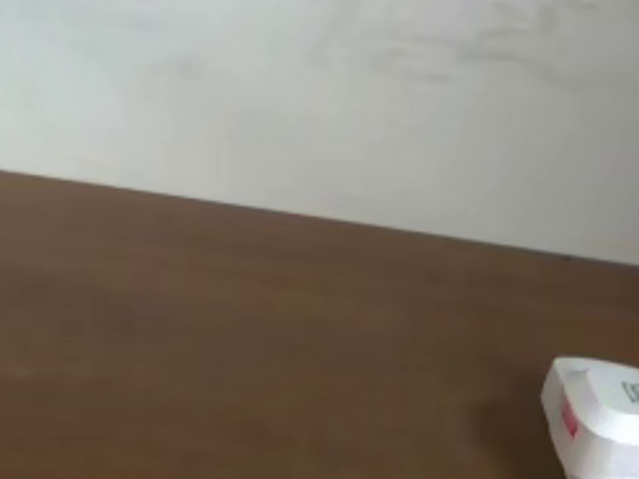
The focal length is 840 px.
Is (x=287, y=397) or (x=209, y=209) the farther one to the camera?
(x=209, y=209)

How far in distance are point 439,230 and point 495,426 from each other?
227 millimetres

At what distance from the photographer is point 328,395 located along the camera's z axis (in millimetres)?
433

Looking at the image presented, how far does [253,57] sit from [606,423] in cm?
34.2

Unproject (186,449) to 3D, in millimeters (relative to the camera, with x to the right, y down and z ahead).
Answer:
(-60, 95, 373)

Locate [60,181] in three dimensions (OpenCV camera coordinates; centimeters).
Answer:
(-19.9, -4.5, 62.4)

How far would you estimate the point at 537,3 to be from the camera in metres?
0.58

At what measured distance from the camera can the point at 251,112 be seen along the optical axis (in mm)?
603

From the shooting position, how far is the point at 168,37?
1.902 feet

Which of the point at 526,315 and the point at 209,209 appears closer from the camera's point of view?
the point at 526,315

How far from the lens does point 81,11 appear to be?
0.57m

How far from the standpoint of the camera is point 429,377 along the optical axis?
0.47 m

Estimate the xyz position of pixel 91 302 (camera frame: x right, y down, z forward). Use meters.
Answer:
(-0.132, 0.036, 0.471)

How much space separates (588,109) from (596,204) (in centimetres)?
7.0

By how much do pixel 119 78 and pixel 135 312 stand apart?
0.663ft

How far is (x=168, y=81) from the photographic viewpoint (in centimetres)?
59.3

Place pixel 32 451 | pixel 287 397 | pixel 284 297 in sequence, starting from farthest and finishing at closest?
pixel 284 297
pixel 287 397
pixel 32 451

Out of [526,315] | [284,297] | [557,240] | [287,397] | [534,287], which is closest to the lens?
[287,397]

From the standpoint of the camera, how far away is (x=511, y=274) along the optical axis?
60.8 centimetres

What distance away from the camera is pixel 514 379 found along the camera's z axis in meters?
0.48

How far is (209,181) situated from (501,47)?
217 mm

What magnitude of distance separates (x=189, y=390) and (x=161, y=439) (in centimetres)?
4.2
